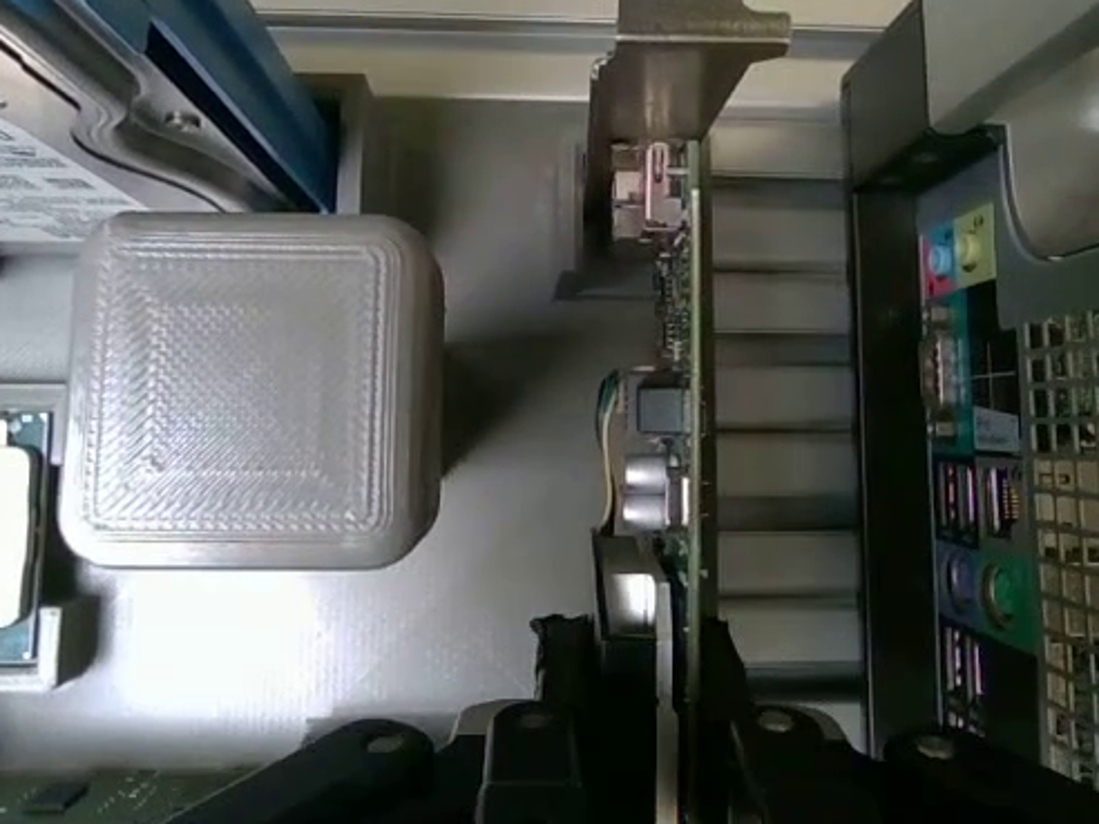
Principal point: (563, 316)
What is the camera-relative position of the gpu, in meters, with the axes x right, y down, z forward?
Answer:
(0.018, 0.015, 0.125)
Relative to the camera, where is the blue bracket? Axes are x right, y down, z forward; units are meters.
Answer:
(-0.045, -0.038, 0.111)
